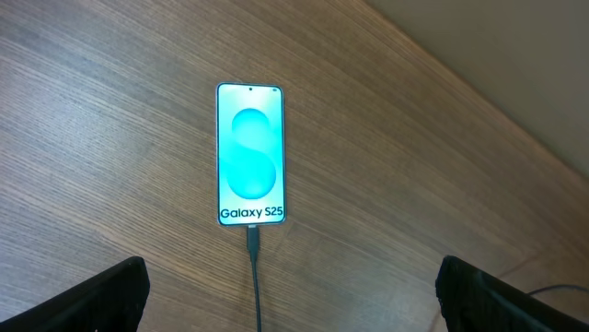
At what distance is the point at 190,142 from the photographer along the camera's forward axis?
0.304 m

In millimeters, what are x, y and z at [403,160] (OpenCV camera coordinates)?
(138, -8, 381)

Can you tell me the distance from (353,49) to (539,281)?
17.11 inches

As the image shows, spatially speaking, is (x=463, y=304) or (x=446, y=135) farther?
(x=446, y=135)

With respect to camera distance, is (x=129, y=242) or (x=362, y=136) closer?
(x=129, y=242)

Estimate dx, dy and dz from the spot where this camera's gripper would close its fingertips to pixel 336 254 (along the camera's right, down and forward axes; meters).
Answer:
(0.048, 0.067, 0.248)

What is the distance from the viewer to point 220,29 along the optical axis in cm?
32.3

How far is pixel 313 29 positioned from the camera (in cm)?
35.6

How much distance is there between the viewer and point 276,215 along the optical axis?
1.052 ft

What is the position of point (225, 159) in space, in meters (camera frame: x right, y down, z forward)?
(-0.072, -0.008, 0.311)

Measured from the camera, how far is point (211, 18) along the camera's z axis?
32.0cm

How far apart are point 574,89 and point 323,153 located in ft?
1.034

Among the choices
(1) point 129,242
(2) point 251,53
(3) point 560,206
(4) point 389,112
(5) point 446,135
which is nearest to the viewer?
(1) point 129,242

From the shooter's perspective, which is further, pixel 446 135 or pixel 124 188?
pixel 446 135

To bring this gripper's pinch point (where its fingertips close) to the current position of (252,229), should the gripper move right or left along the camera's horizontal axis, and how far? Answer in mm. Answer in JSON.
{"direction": "left", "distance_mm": 44}

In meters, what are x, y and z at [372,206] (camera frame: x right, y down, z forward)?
(0.093, 0.048, 0.362)

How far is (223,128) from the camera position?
31.3cm

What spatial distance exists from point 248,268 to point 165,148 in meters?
0.150

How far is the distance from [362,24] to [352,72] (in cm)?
6.6

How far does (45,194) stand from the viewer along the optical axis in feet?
0.863

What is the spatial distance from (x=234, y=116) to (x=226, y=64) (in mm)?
59

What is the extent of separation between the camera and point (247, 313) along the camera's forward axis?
1.011 ft

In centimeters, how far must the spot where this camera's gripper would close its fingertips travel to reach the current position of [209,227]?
22.7

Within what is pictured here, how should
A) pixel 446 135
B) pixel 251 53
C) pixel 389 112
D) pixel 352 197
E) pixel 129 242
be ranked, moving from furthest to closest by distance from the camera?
pixel 446 135 → pixel 389 112 → pixel 352 197 → pixel 251 53 → pixel 129 242

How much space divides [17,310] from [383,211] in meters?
0.368

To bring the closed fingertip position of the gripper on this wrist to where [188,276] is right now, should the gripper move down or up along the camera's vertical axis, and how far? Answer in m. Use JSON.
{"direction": "down", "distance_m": 0.074}

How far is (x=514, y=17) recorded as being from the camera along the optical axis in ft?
1.027
